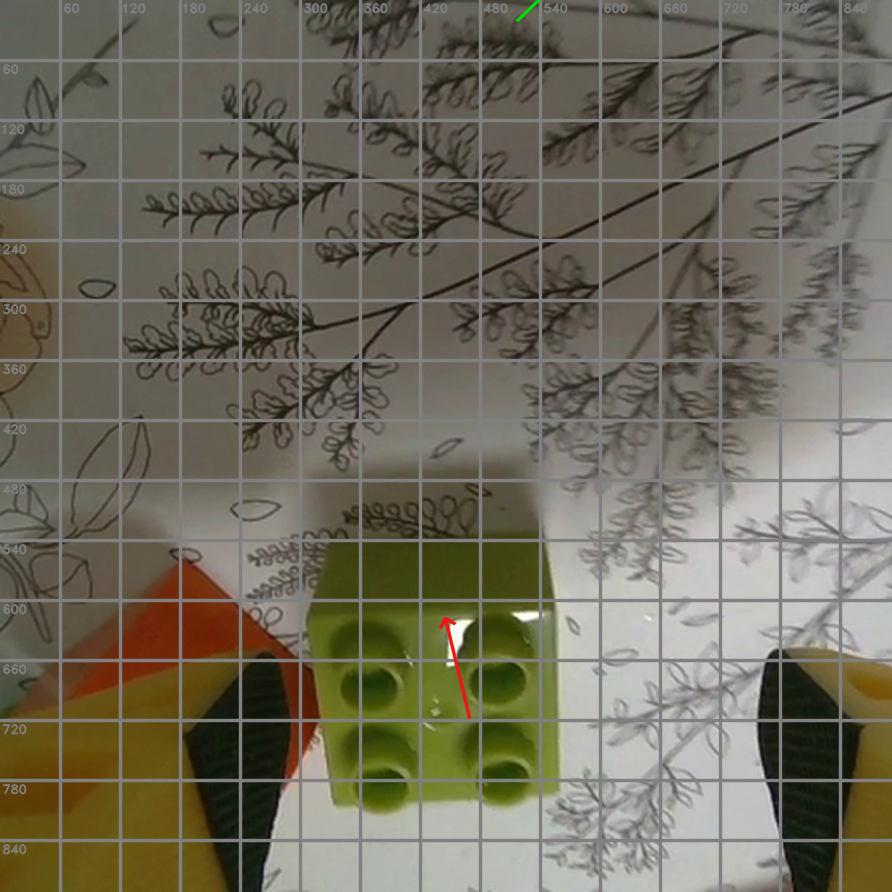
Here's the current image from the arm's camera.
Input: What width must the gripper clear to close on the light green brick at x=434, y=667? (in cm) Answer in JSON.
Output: {"result_cm": 3}
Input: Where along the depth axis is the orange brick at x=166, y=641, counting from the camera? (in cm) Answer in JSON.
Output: {"result_cm": 11}
